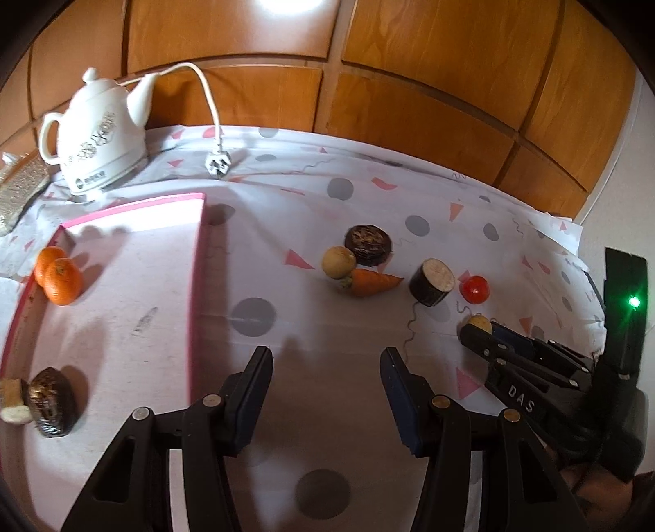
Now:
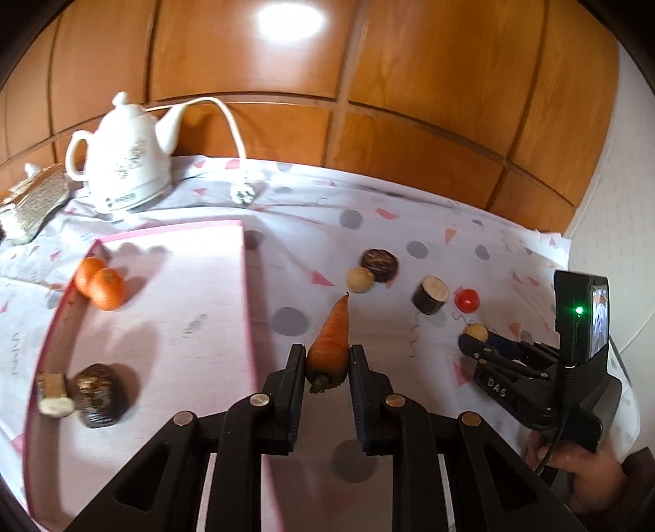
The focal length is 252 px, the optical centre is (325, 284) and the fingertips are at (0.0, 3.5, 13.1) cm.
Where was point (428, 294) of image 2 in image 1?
[429, 282]
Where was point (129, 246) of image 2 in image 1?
[91, 230]
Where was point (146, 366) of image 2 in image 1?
[96, 370]
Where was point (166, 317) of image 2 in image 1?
[118, 311]
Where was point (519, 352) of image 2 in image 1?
[533, 352]
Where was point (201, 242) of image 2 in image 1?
[163, 220]
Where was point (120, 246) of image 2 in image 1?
[83, 230]
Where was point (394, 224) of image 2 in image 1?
[391, 196]
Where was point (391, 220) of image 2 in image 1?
[389, 191]
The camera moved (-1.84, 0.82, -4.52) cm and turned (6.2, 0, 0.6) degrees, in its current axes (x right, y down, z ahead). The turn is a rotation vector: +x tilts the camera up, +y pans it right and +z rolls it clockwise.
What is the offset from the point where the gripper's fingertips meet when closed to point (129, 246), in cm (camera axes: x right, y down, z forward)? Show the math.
In image 1: (91, 230)
Lens distortion: too large to triangulate
Estimated depth ≈ 21.8 cm
Right of the camera ≈ -22.1 cm
Down from the camera ≈ -4.3 cm
From the fingertips = (right, down, depth) − fingertips = (-22.1, -4.3, 21.8) − (0.0, 3.5, 13.1) = (-22.1, -7.8, 8.7) cm
Between the fingers? no
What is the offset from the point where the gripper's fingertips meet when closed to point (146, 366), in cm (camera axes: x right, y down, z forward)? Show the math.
In image 1: (96, 370)
Lens distortion: too large to triangulate
Estimated depth ≈ 14.5 cm
Right of the camera ≈ -13.3 cm
Down from the camera ≈ 6.0 cm
From the fingertips = (right, down, depth) − fingertips = (-13.3, 6.0, 14.5) − (0.0, 3.5, 13.1) = (-13.3, 2.5, 1.4) cm
Between the fingers? no
